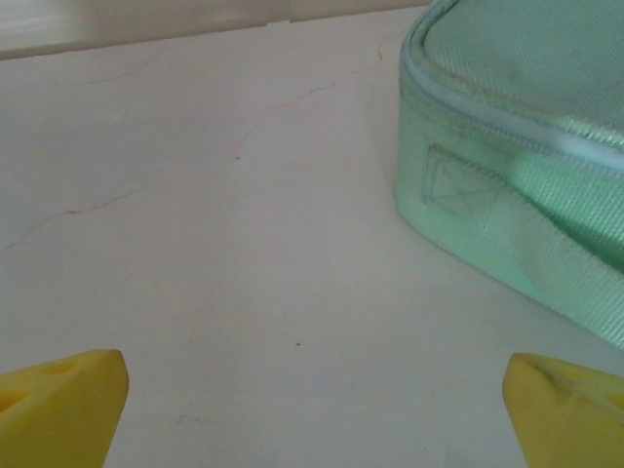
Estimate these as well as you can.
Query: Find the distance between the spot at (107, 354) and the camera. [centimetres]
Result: Roughly 8.7 centimetres
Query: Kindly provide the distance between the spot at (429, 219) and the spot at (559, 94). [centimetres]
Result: Roughly 7.8 centimetres
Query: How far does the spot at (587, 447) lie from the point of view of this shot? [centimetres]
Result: Roughly 6.8 centimetres
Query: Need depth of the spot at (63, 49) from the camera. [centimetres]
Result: Roughly 44.2 centimetres
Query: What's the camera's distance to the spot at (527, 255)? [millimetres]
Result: Roughly 142 millimetres
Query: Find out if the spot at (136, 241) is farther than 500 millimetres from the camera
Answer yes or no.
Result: No
